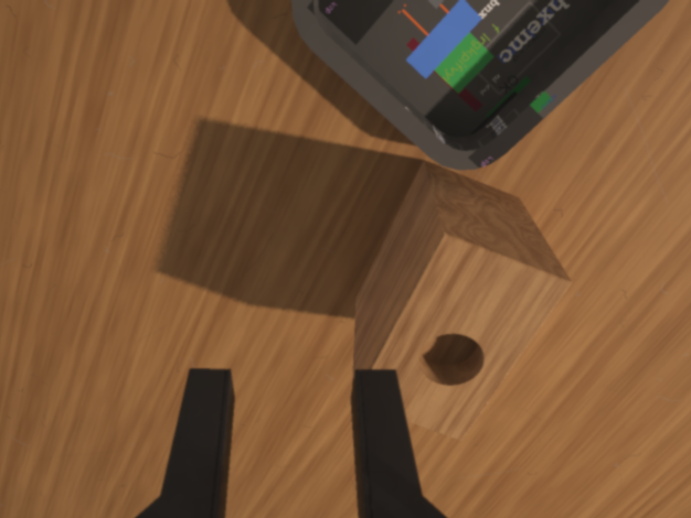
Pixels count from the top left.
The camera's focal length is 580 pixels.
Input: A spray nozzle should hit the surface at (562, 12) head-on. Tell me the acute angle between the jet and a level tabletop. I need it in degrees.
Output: 90°
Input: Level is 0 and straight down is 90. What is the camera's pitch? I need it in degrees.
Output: 63°
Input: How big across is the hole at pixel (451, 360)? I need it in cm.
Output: 2.1 centimetres
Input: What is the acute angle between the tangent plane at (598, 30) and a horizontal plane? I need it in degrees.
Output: 89°
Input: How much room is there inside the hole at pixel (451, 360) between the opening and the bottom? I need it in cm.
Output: 1.1 centimetres
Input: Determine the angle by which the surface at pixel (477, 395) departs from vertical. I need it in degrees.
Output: 90°
